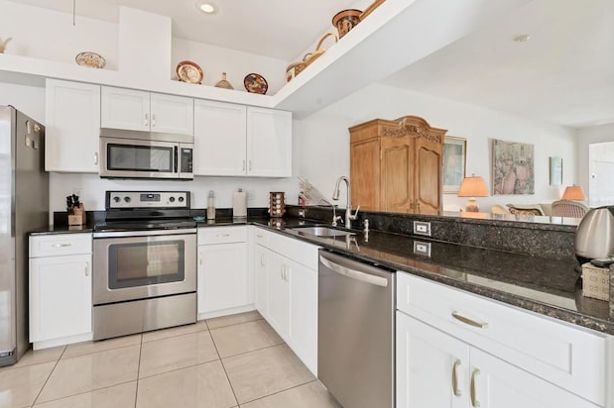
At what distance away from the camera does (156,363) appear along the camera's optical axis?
2030mm

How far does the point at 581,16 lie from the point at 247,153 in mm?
3311

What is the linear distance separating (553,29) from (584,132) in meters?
5.48

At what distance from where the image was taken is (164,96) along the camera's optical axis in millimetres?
2747

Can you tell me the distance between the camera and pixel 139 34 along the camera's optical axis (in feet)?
8.68

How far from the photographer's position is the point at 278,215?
340 cm

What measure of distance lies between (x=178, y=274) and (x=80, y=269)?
695 mm

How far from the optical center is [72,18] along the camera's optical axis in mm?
2730

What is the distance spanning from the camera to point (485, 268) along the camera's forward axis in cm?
108

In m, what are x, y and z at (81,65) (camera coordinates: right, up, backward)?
(-1.94, 1.19, -2.53)

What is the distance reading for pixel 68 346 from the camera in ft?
7.44

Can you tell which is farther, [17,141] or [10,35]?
[10,35]

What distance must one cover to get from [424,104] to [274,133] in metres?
2.66

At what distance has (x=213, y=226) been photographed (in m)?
2.67

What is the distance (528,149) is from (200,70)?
6.08m

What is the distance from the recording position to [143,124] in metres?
2.68

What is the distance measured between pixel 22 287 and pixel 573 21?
5037 millimetres

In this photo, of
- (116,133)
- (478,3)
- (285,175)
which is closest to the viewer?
(478,3)

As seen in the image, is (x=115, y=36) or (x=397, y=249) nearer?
(x=397, y=249)

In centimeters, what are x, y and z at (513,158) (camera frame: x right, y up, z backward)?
(386, 85, -556)

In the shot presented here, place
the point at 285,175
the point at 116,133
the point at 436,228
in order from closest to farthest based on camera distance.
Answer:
the point at 436,228
the point at 116,133
the point at 285,175

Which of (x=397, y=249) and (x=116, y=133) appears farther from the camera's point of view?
(x=116, y=133)

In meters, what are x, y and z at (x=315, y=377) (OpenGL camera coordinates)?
(0.06, -1.11, -1.89)
